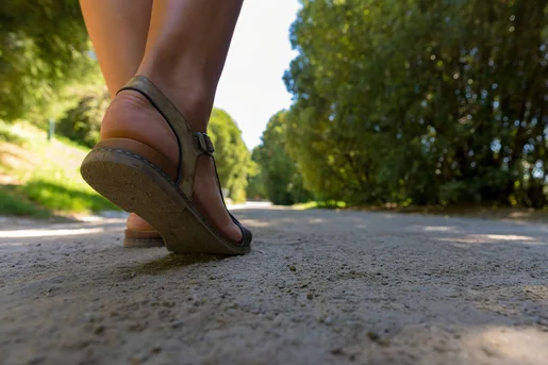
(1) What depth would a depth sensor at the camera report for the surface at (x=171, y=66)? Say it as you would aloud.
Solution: fifteen inches
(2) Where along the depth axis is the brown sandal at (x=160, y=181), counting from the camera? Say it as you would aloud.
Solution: fourteen inches
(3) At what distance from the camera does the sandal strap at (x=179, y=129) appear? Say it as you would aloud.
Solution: fifteen inches
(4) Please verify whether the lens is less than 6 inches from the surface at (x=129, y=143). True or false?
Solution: false
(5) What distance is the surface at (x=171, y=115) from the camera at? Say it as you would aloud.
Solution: fifteen inches
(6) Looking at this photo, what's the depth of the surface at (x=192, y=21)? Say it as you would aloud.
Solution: fifteen inches
